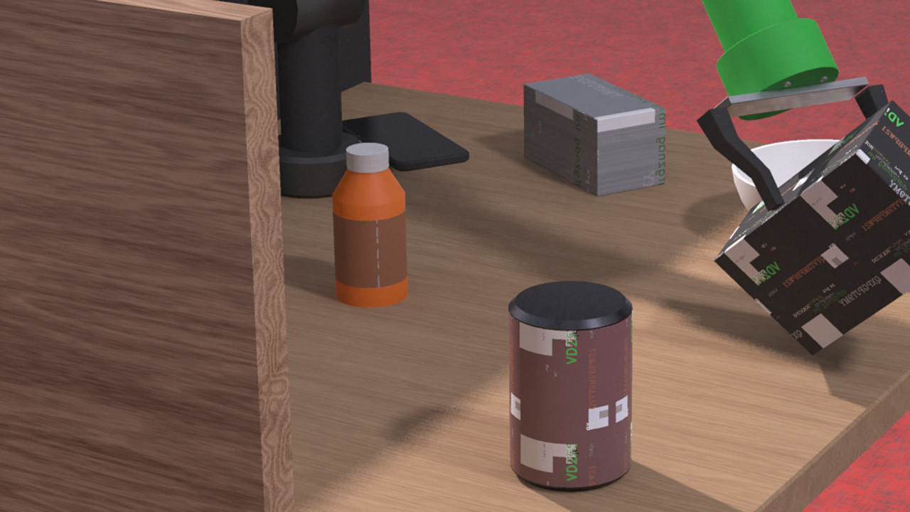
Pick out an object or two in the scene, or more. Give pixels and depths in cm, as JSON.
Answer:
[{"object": "phone", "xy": [407, 141], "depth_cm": 209.7}, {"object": "can", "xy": [570, 385], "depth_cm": 142.6}]

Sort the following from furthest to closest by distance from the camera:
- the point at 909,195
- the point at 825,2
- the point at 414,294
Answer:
the point at 825,2 > the point at 414,294 > the point at 909,195

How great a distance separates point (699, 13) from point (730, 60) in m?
4.068

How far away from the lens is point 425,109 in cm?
221.4

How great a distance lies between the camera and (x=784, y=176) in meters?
1.915

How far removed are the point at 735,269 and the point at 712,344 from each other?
2.76 inches

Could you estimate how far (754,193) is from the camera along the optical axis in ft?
5.967

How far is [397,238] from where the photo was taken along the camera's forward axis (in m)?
1.739

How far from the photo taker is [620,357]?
143.4 cm

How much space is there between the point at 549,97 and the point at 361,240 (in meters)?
0.341

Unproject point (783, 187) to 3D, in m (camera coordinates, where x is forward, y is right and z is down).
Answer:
(1.630, 0.220, -0.046)

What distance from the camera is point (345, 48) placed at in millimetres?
2267

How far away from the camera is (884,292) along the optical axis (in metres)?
1.569

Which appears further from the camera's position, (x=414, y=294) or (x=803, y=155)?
(x=803, y=155)

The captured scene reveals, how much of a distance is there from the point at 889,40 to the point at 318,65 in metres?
3.600

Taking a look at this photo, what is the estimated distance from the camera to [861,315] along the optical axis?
62.66 inches

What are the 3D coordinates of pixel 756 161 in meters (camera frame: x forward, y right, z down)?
(1.570, 0.194, -0.061)

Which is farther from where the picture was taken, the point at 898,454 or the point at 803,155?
the point at 898,454
